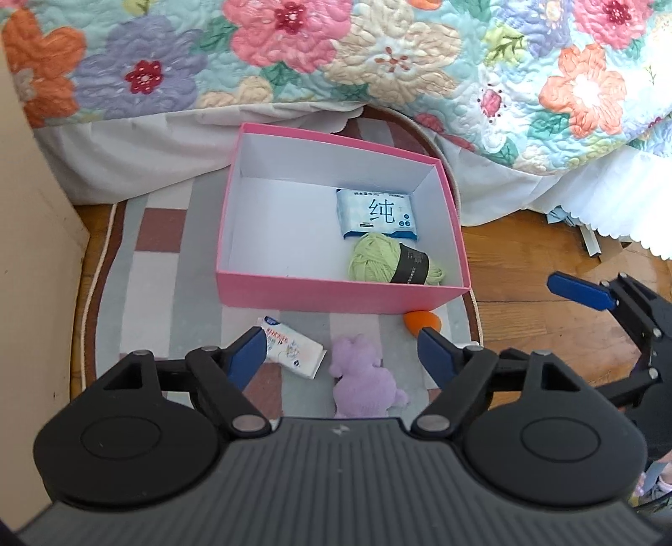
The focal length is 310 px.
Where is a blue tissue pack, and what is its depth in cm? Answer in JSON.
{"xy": [376, 212], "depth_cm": 46.4}
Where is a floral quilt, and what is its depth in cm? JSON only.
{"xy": [336, 63], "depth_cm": 32.6}
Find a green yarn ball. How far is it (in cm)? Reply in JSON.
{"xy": [386, 260], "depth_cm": 37.0}
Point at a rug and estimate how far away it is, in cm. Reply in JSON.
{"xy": [159, 269], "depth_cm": 35.3}
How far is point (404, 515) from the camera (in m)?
0.036
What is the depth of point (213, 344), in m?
0.337
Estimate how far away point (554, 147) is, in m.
0.373
